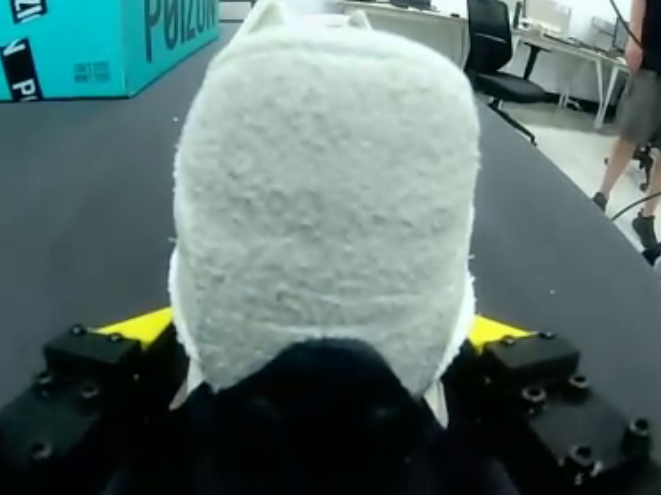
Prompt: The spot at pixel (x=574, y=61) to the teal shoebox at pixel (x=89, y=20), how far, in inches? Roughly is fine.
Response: They're about 167 inches apart.

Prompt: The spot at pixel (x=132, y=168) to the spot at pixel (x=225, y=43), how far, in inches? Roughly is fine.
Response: They're about 18 inches apart.

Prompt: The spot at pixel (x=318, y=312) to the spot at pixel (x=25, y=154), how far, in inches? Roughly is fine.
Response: They're about 12 inches apart.

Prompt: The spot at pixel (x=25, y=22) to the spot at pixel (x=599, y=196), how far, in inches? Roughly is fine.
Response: They're about 95 inches apart.

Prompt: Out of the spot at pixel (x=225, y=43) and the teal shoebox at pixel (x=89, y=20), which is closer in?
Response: Looks like the teal shoebox at pixel (x=89, y=20).

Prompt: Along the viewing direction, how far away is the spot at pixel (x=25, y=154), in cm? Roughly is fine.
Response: Approximately 23 centimetres.

